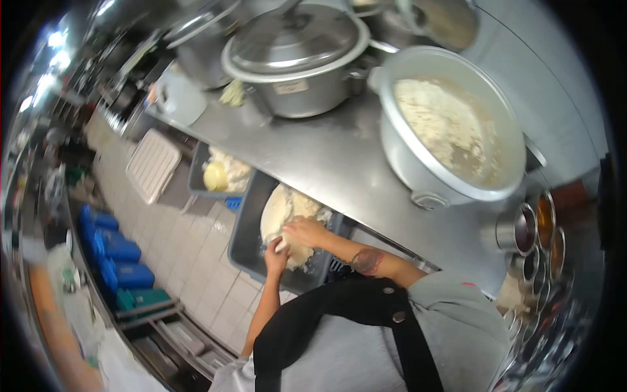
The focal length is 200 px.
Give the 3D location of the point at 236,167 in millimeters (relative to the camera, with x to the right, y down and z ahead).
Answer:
(-301, -158, 826)

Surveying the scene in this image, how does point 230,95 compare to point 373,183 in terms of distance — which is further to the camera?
point 230,95

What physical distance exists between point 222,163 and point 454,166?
0.917m

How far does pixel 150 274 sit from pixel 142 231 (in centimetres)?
55.4

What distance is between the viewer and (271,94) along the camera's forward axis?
48.2 cm

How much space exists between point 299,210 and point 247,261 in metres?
0.290

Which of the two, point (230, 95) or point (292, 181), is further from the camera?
point (230, 95)

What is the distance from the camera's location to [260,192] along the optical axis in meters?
0.791

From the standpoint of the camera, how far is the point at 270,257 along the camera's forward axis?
0.577 meters

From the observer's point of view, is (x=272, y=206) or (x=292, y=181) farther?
(x=272, y=206)

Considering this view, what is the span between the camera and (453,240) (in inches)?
21.76

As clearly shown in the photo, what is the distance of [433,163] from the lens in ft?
1.035

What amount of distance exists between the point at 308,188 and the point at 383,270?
0.347 meters

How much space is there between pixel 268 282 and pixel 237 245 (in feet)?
0.900

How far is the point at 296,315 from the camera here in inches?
12.01

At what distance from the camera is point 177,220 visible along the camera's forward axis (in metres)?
1.685

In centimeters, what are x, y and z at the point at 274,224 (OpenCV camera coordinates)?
(-12.2, 8.2, 77.7)

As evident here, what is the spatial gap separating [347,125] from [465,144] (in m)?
0.397

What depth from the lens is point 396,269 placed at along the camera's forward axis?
353 mm

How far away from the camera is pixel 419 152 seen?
0.326 m

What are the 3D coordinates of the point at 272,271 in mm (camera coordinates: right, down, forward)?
(-95, 190, 539)
